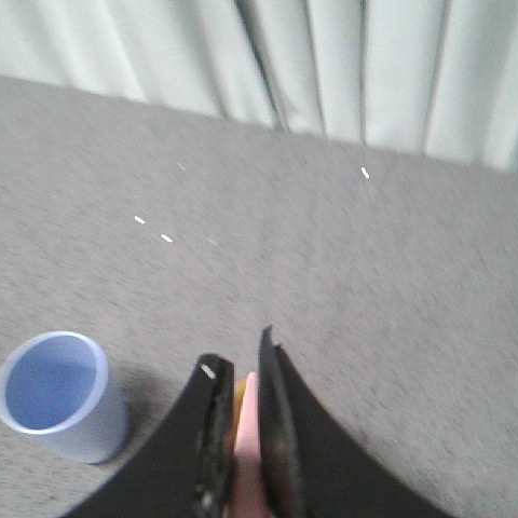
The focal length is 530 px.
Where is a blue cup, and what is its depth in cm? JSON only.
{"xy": [56, 389], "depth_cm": 43.6}
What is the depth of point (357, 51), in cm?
56.8
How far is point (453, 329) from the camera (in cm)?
49.0
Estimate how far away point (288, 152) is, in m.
0.664
